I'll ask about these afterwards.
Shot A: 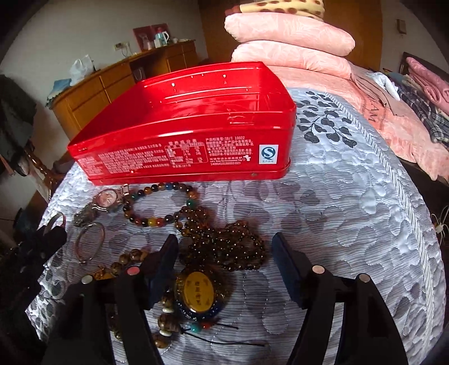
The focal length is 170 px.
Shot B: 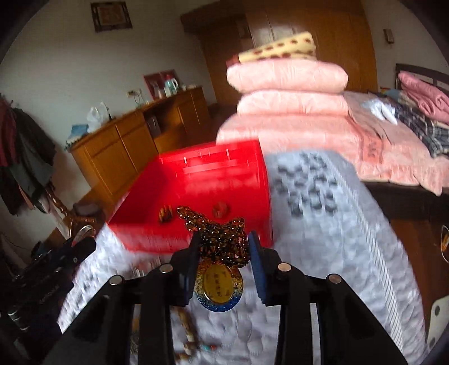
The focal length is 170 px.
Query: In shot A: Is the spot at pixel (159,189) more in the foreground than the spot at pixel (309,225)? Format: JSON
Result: {"answer": false}
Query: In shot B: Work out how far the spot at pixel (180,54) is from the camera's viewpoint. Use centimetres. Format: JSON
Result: {"answer_cm": 250.6}
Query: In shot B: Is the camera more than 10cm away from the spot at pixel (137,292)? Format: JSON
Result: {"answer": false}
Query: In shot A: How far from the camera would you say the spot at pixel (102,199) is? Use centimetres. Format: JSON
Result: {"answer_cm": 14.6}
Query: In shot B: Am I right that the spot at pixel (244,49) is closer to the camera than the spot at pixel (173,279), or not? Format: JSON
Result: {"answer": false}
